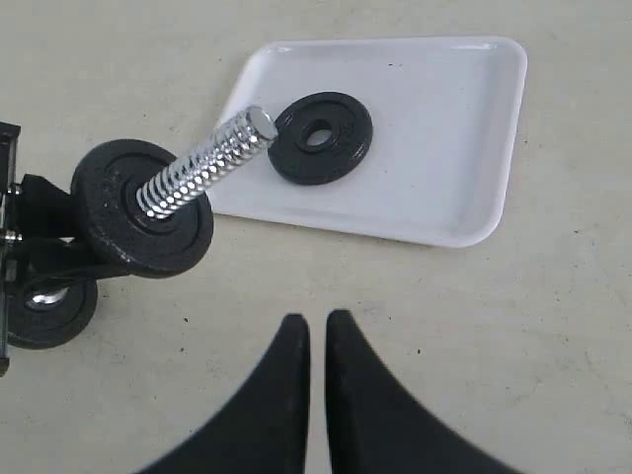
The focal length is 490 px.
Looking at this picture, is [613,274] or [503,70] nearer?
[613,274]

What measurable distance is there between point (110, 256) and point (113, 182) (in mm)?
37

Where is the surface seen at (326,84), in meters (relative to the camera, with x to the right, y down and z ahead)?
(0.012, -0.123, 0.452)

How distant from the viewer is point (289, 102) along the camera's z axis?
17.95 inches

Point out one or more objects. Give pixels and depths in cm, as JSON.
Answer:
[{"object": "tray", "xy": [434, 148], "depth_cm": 38.1}, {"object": "black plate", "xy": [346, 148], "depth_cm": 39.3}]

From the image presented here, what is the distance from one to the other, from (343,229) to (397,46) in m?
0.189

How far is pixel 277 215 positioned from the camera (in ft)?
1.286

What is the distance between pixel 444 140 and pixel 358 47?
0.137m

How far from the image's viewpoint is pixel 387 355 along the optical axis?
0.318m

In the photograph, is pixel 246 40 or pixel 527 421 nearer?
pixel 527 421

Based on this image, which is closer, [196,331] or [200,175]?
[200,175]

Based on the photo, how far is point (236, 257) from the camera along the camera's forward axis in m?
0.393

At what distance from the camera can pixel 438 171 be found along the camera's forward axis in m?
0.371

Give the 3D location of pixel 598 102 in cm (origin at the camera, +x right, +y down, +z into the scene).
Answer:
(20.7, -8.3, 35.7)

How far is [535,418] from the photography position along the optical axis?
27.5 centimetres

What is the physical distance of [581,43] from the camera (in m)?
0.386

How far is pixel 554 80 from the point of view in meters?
0.377

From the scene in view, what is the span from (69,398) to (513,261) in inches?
13.49
